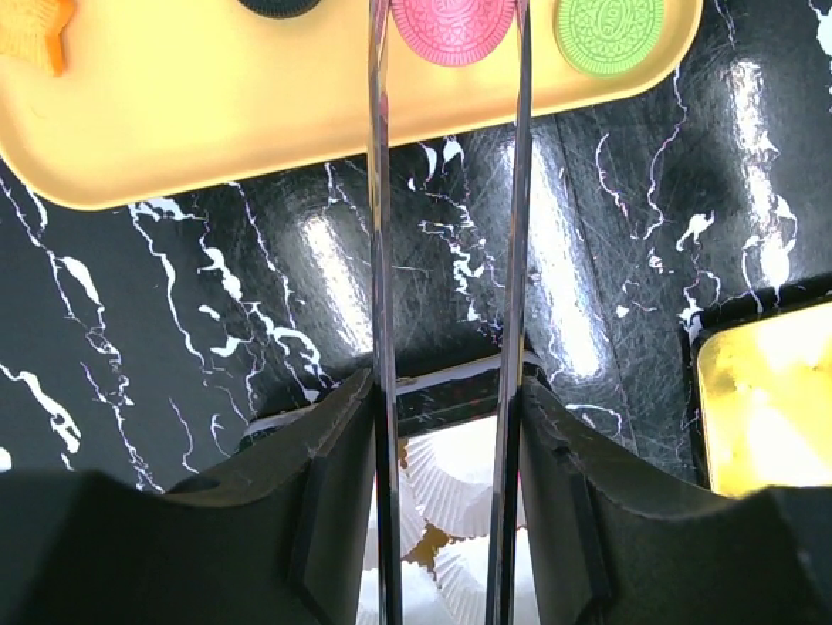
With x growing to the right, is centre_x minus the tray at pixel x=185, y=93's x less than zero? No.
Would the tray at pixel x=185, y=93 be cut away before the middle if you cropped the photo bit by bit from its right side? No.
